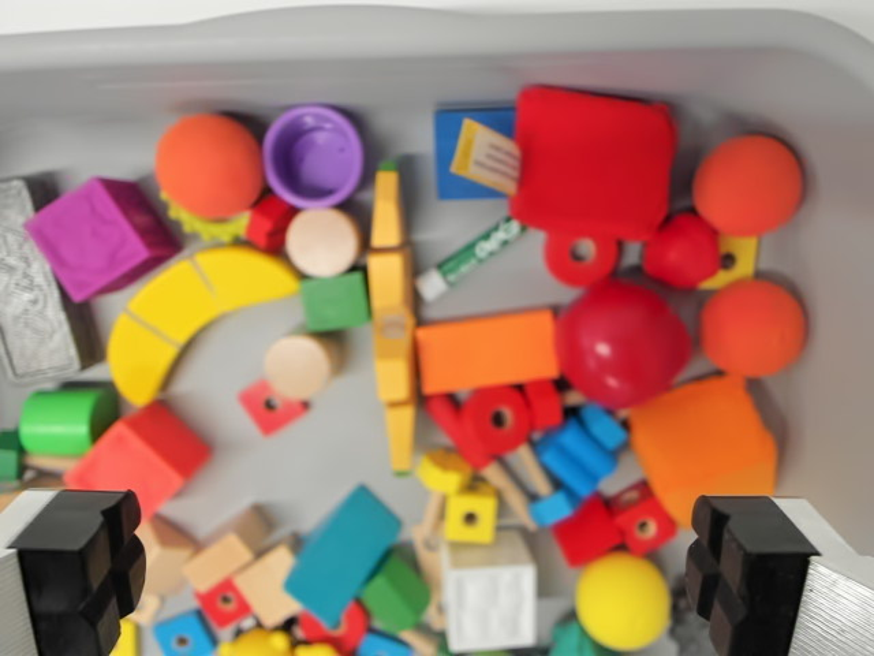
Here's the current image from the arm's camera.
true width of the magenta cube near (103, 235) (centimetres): 7
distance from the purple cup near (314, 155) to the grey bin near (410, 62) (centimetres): 12
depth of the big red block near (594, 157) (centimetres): 39
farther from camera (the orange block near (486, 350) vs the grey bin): orange block
